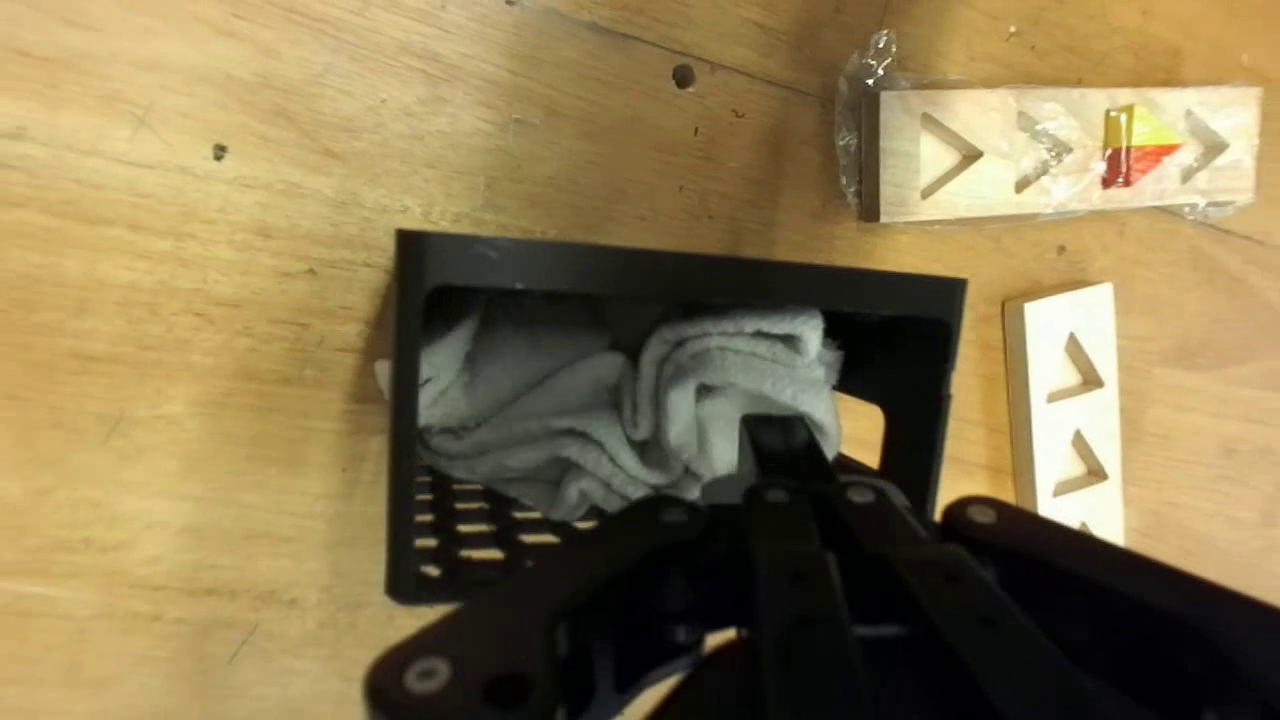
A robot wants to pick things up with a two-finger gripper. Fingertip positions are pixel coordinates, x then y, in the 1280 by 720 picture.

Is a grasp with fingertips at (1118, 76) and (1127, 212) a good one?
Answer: Yes

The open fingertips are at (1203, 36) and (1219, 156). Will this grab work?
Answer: No

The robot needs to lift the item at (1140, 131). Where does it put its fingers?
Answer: [[1123, 69], [1130, 216]]

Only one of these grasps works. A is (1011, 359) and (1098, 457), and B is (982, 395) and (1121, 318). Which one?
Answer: B

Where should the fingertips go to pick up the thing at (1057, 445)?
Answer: [[983, 435], [1128, 400]]

